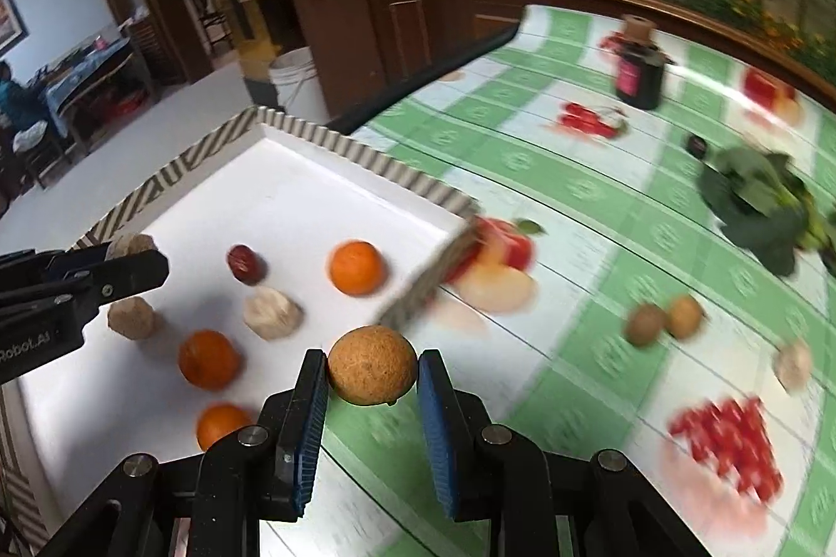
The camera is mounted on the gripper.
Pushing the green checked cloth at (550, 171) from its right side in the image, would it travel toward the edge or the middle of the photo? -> the middle
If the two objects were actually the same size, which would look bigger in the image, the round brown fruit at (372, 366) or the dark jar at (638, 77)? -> the round brown fruit
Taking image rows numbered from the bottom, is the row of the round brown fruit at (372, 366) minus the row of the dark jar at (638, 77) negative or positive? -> negative
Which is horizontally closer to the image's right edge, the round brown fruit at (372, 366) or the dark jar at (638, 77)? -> the dark jar
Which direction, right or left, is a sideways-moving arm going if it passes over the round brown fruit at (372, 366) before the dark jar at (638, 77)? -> right
